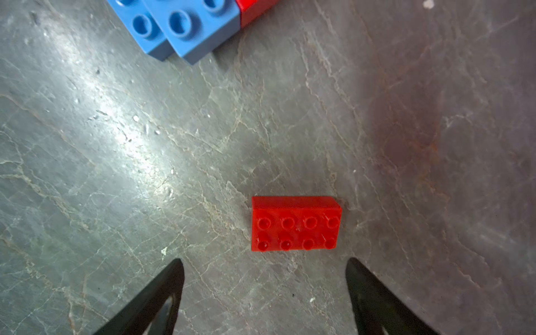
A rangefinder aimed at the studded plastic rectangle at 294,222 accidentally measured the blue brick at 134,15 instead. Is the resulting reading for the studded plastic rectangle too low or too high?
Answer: Too low.
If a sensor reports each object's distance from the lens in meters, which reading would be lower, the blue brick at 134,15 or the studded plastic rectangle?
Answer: The blue brick.
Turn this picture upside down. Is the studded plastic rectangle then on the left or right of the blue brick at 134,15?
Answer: Left.
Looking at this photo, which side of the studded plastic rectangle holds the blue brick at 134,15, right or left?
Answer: Left.
